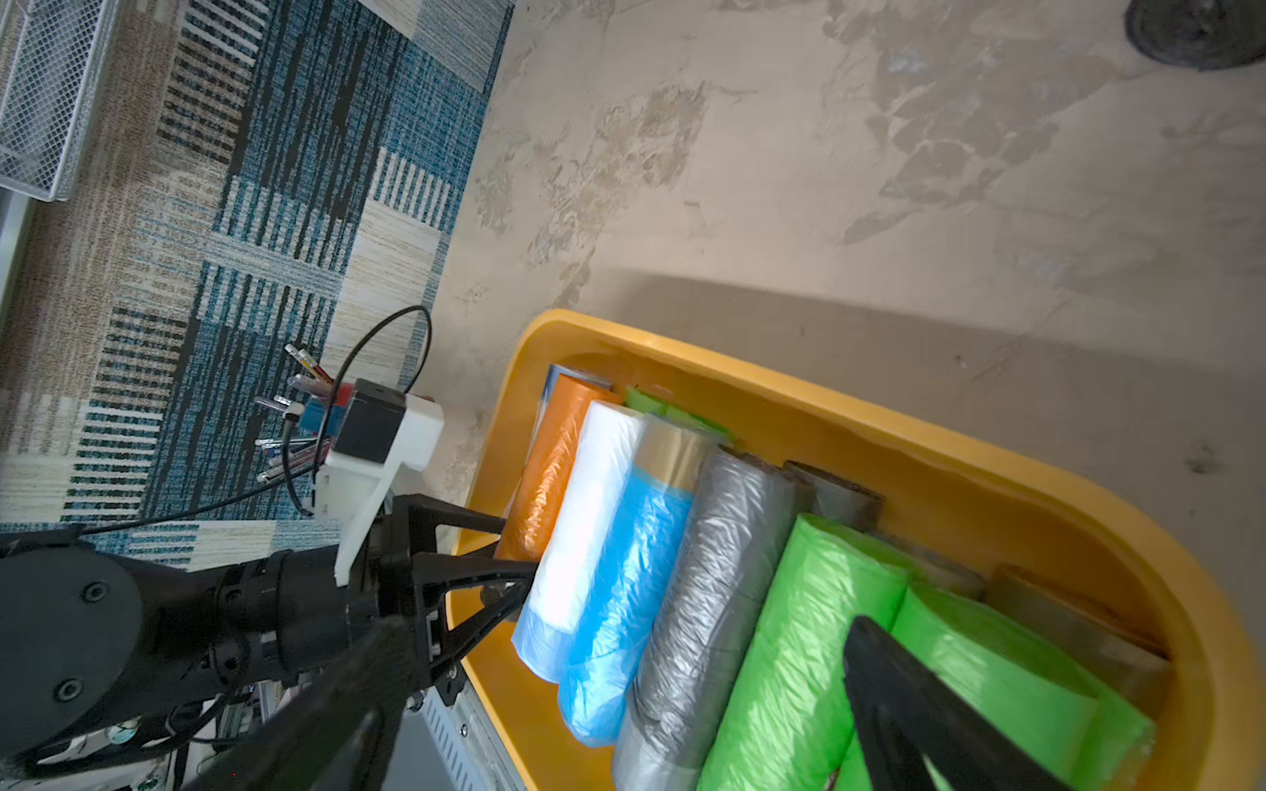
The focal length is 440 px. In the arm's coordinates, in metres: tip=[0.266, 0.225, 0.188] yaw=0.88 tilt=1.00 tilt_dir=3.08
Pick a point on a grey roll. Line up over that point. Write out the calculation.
Grey roll: at (749, 501)
Where the gripper would land: (801, 602)
Gap right in the image: about -0.017 m
Gap up in the image: about 0.034 m
Image right, in the arm's axes = (cos(yaw), sin(yaw)) = (cos(0.88), sin(0.88)) = (0.637, 0.771)
Image up, in the arm's axes = (-sin(yaw), cos(yaw)) = (-0.771, 0.637)
Move = gap right * image right + gap up * image up = -0.017 * (0.637, 0.771) + 0.034 * (-0.771, 0.637) = (-0.037, 0.009) m
New position = tip + move = (0.266, 0.225) + (-0.037, 0.009) = (0.229, 0.234) m
Length of the move = sqrt((-0.037)^2 + 0.009^2) = 0.038 m
Lined up before the move (within 0.02 m)? 0.038 >= 0.02, so no
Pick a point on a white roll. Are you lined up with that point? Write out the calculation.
White roll: at (613, 426)
Where the gripper would land: (801, 602)
Gap right in the image: about -0.097 m
Gap up in the image: about 0.074 m
Image right, in the arm's axes = (cos(yaw), sin(yaw)) = (cos(0.88), sin(0.88)) = (0.637, 0.771)
Image up, in the arm's axes = (-sin(yaw), cos(yaw)) = (-0.771, 0.637)
Move = gap right * image right + gap up * image up = -0.097 * (0.637, 0.771) + 0.074 * (-0.771, 0.637) = (-0.119, -0.028) m
New position = tip + move = (0.266, 0.225) + (-0.119, -0.028) = (0.147, 0.197) m
Length of the move = sqrt((-0.119)^2 + (-0.028)^2) = 0.122 m
Lined up (within 0.02 m)? 0.122 >= 0.02, so no
